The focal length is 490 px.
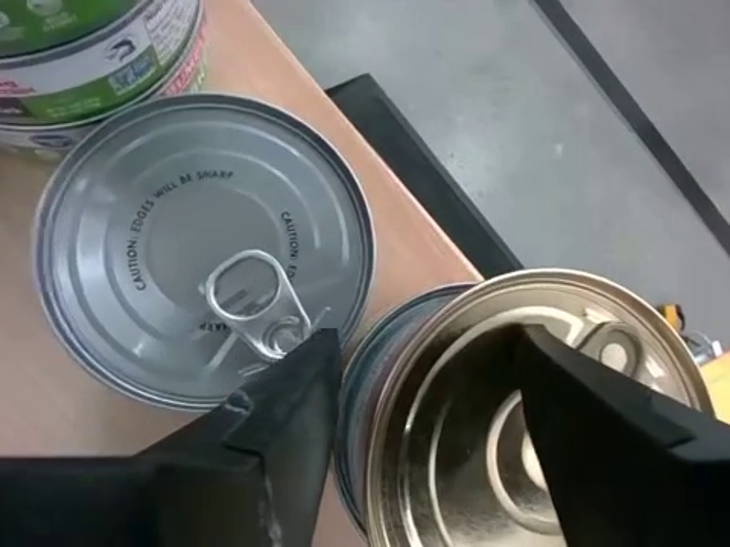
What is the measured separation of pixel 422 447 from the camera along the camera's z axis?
0.097 metres

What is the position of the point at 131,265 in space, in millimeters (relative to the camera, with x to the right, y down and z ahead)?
(-58, -2, 127)

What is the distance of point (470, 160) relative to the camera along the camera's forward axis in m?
1.217

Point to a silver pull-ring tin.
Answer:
[204,249]

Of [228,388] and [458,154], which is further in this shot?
[458,154]

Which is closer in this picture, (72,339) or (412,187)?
(72,339)

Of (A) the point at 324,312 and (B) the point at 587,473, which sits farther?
(A) the point at 324,312

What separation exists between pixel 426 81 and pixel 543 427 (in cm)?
124.4

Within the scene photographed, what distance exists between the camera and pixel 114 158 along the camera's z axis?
0.128 meters

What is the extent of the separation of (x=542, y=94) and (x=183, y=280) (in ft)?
4.447

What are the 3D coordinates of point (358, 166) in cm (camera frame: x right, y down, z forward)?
(-0.2, -3.7, 17.2)

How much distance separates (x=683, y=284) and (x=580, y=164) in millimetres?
446

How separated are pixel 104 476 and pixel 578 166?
1.411 metres

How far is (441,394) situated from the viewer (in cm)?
9.8

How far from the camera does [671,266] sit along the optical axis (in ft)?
4.304

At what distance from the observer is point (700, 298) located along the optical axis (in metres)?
1.322

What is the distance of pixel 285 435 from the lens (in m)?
0.067

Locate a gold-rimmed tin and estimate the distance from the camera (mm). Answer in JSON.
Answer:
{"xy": [513, 398], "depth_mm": 101}

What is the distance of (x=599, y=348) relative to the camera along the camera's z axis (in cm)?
10.4
